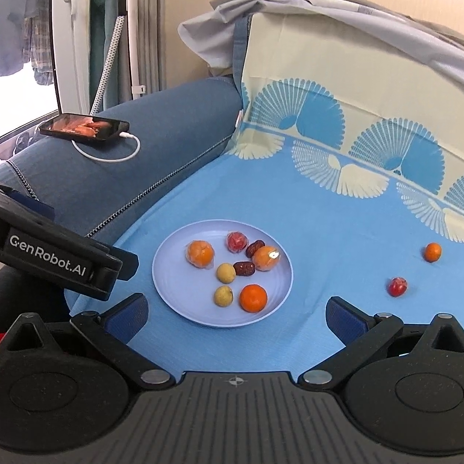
How far does the camera sit from the red fruit near x=397, y=287, in cm?
37.4
Would the small orange fruit near x=252, y=297 make it through a 7.2 cm-wide passage? Return a boolean.
true
What would you say the width of the lavender plate is, in cm?
19.3
